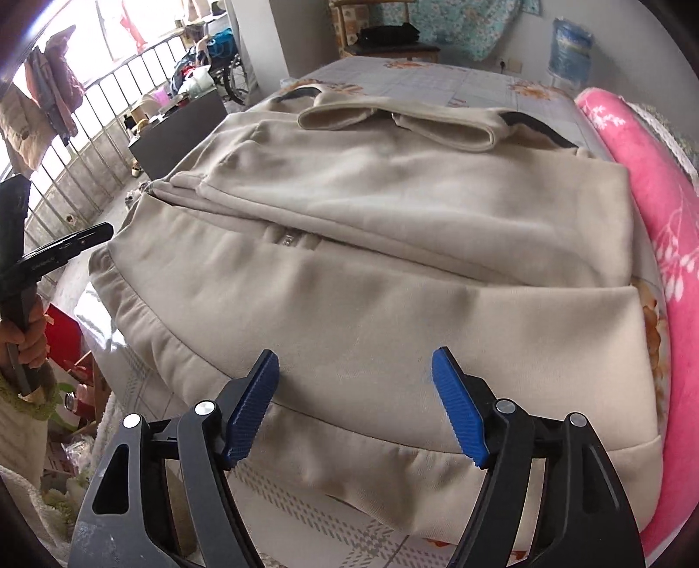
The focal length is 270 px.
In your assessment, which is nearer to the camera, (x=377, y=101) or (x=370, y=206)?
(x=370, y=206)

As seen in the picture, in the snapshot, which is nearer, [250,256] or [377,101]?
[250,256]

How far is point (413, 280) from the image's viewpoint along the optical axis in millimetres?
144

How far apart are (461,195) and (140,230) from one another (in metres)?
0.310

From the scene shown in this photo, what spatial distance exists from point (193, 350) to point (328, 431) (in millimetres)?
89

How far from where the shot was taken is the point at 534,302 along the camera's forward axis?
12.3 centimetres

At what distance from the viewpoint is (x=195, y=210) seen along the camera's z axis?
0.211 m

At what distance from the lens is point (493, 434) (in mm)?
65

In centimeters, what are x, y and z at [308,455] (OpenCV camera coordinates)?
(-2.2, 7.6, 10.2)

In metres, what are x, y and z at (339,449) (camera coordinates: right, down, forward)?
(-0.008, 0.072, 0.103)

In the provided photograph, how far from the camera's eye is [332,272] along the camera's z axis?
0.150 m

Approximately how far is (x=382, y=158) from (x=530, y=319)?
16.4 centimetres

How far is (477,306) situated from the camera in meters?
0.132

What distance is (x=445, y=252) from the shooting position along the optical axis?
0.463 ft

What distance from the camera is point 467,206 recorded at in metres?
0.154

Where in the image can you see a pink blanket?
[655,210]

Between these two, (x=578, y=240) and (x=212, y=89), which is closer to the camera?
(x=578, y=240)

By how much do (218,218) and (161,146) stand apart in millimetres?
1342
